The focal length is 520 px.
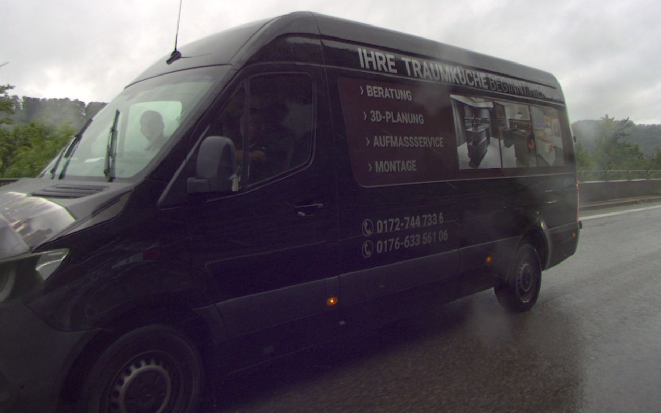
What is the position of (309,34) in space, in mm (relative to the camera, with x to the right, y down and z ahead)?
(-138, -1121, 3428)

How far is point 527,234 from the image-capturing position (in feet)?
20.5

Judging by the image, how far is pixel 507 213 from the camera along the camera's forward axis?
521cm

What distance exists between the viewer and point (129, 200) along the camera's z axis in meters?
2.68

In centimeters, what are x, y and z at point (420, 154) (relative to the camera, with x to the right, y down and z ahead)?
(71, -40, 422)

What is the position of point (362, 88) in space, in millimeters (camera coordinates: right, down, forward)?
(231, -830, 3767)

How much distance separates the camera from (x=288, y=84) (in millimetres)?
3246

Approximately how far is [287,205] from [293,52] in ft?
3.12

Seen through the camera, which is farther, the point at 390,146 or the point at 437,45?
the point at 437,45

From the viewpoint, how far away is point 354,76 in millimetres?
3752

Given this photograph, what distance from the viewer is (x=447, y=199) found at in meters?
4.47

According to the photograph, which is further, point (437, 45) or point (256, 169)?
point (437, 45)

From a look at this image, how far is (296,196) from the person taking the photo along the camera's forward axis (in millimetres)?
3223

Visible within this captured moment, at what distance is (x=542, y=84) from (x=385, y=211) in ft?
10.8

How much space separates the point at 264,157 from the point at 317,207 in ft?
1.55

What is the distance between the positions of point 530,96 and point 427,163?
6.89 ft

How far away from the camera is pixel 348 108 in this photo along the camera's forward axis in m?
3.72

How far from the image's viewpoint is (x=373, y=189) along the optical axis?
12.4ft

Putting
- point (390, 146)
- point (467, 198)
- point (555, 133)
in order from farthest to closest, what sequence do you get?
point (555, 133)
point (467, 198)
point (390, 146)

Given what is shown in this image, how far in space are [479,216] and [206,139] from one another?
248 centimetres

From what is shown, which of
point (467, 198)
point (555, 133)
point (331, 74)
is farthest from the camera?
point (555, 133)

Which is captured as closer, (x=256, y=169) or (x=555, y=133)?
(x=256, y=169)

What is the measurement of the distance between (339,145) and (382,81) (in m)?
0.71
